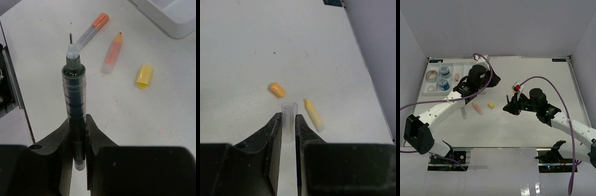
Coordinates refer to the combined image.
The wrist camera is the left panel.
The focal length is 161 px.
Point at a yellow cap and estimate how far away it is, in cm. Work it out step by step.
Position in the image: (144, 76)
Edge pixels: (141, 88), (147, 65)
Span in the image = √((147 - 141)² + (88 - 65)²) = 24 px
Physical span ≈ 4.8 cm
Distance from the camera = focal length × physical span / span in the image = 161 × 4.8 / 24 = 32.2 cm
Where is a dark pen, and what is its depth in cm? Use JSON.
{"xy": [74, 88], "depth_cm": 7.0}
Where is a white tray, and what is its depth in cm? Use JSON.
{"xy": [179, 18], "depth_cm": 33.4}
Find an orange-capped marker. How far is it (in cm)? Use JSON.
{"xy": [89, 29], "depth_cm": 39.6}
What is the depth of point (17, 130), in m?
0.38
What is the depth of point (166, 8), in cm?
35.2
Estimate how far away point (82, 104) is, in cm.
7.9
